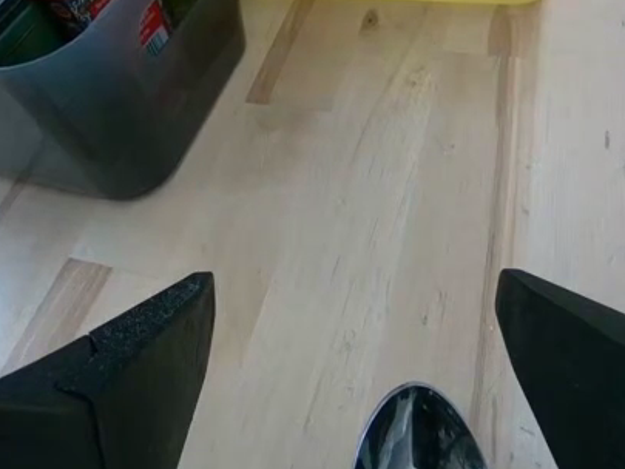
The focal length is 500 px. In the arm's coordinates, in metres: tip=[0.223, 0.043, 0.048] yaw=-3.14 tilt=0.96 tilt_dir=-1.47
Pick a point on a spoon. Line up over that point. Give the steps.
Spoon: pixel (414, 438)
Where the gripper would land: (372, 374)
Gap right in the image ≈ 0.011 m
Gap up in the image ≈ -0.023 m
Image right, in the arm's axes = (cos(yaw), sin(yaw)) = (cos(-3.14), sin(-3.14)) = (-1.000, -0.002)
Image up, in the arm's axes = (-sin(yaw), cos(yaw)) = (0.002, -1.000)
Move = gap right × image right + gap up × image up = 0.011 × (-1.000, -0.002) + (-0.023) × (0.002, -1.000) = (-0.011, 0.023) m
Goal = tip + move = (0.223, 0.043) + (-0.011, 0.023) = (0.212, 0.066) m
Length of the move = √((-0.011)² + 0.023²) = 0.025 m
Lined up before the move (within 0.02 m)? 0.025 ≥ 0.02, so no
